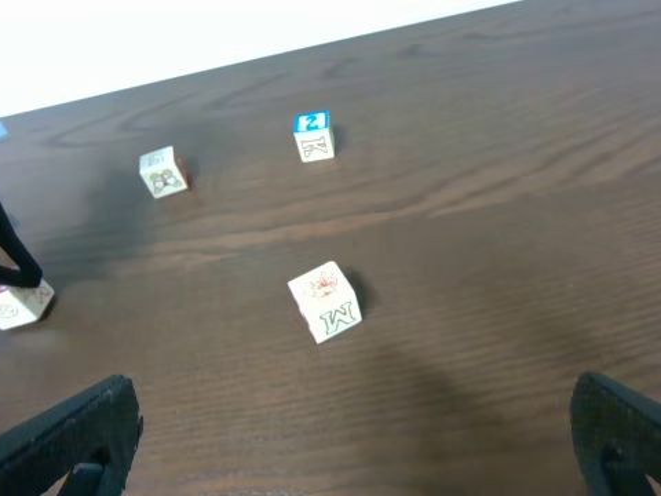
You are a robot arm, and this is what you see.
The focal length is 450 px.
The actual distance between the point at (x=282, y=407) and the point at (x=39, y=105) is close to fifty-nine centimetres.
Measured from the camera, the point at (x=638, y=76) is thirty-eight centimetres away.
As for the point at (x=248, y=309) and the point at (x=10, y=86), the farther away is the point at (x=10, y=86).
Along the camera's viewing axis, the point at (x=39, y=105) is sixty-one centimetres out.
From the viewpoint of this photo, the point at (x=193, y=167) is forty-two centimetres away.
